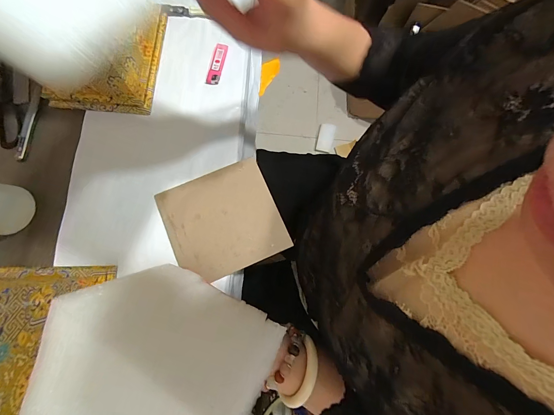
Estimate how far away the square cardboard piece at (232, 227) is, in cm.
43.1
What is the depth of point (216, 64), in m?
0.481
